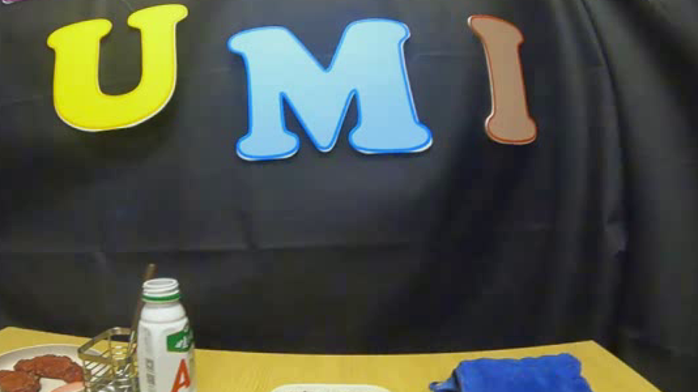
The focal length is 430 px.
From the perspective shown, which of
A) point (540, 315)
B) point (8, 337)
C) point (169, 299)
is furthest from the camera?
point (540, 315)

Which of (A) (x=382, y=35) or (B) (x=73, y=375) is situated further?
(A) (x=382, y=35)

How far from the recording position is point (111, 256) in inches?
28.14

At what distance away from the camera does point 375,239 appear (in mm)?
761

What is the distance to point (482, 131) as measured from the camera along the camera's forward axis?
31.28 inches

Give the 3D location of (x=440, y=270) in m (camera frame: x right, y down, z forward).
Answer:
(0.173, 0.148, 0.771)

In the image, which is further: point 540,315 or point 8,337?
point 540,315

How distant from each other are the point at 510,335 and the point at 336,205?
0.459 metres

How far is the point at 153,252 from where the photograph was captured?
28.49 inches

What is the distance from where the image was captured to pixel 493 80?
80.4cm

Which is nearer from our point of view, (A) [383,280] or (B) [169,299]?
(B) [169,299]

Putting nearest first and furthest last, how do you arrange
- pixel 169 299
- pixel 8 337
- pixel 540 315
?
1. pixel 169 299
2. pixel 8 337
3. pixel 540 315

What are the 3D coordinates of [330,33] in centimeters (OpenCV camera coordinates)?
(-1.1, -36.0, 78.3)

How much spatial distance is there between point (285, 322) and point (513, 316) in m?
0.456

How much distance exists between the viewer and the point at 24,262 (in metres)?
0.695

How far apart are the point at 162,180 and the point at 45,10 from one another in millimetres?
597

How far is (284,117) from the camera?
29.98 inches

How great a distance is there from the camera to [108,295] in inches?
27.93

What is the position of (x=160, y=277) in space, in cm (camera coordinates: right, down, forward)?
(-34.2, 17.2, 72.1)

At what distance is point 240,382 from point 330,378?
5.10 inches

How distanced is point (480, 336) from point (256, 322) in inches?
17.29

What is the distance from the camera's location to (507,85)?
2.647 feet

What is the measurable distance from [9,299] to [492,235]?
1.020 meters
